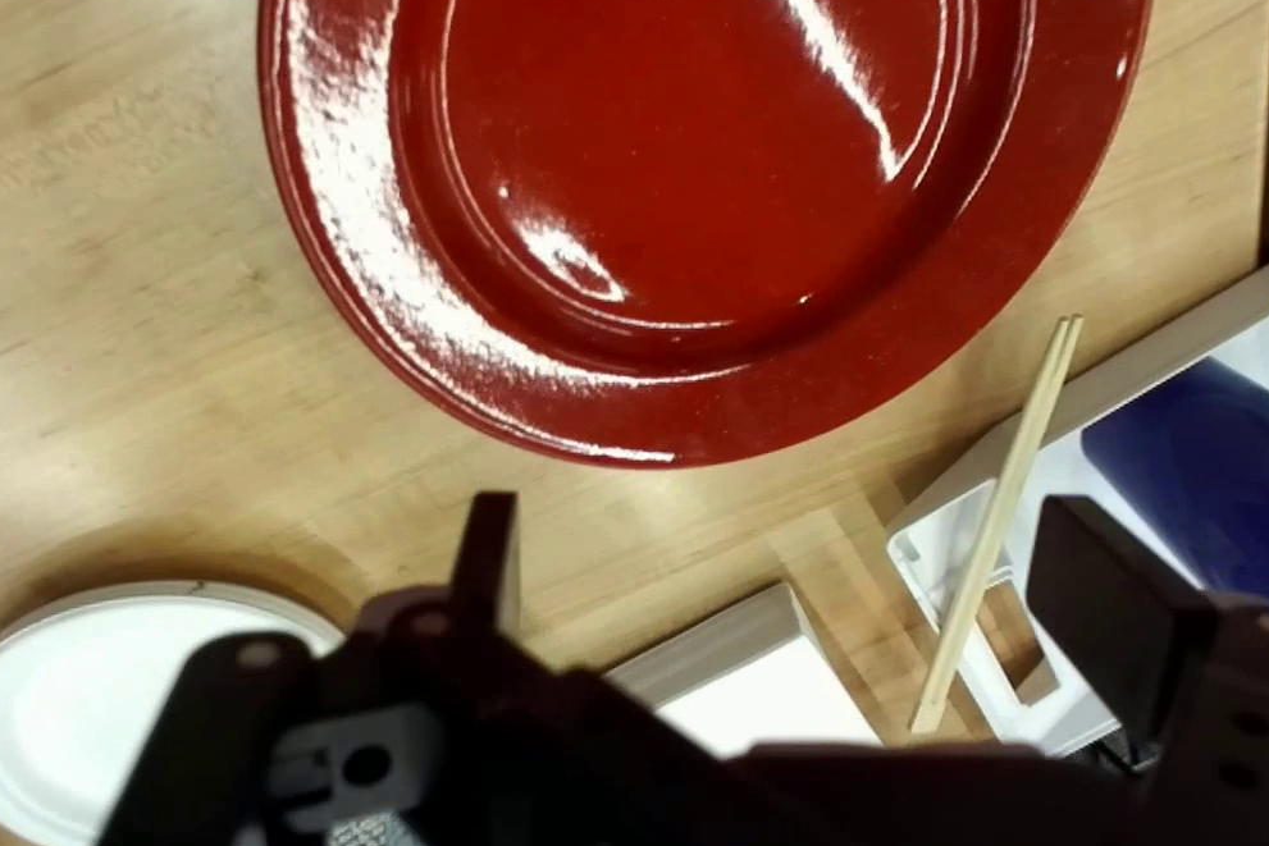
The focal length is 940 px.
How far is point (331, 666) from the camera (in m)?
0.11
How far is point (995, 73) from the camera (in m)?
0.29
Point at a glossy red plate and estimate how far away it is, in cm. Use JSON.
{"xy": [681, 187], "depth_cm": 30.1}
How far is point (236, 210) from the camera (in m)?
0.28
